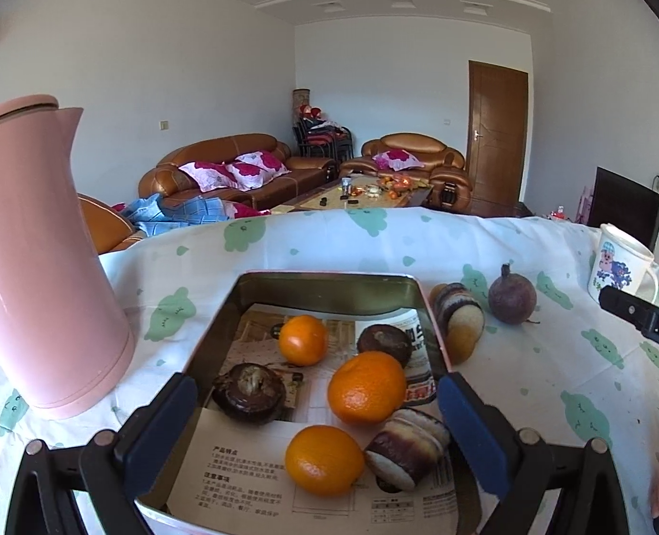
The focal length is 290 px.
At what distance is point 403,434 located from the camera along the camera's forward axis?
4.72 inches

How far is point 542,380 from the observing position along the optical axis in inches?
7.08

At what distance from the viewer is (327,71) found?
3.766 metres

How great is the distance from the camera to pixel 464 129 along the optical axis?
11.542ft

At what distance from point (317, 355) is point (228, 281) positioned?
127 mm

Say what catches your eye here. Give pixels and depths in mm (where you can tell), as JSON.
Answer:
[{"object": "metal tin", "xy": [329, 283], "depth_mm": 243}, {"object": "purple round fruit", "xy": [513, 297], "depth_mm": 230}, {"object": "tablecloth", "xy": [563, 371]}, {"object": "dark brown fruit", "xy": [250, 393], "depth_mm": 153}, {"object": "pink kettle", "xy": [28, 262]}]

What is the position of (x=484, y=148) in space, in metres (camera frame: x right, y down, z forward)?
(2.250, -1.774, 3.573)

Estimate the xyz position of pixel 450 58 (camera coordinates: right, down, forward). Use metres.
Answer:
(1.729, -2.997, 3.091)

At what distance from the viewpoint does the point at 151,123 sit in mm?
2067

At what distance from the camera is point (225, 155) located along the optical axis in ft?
8.683

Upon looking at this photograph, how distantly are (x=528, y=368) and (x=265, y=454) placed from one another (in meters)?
0.214

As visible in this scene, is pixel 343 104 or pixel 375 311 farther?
pixel 343 104

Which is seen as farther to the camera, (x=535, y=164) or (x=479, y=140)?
(x=479, y=140)

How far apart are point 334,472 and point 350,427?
51 mm

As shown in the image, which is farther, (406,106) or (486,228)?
(406,106)

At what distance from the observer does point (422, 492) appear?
0.117 meters

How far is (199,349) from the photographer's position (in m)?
0.162

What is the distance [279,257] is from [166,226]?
2.947 ft
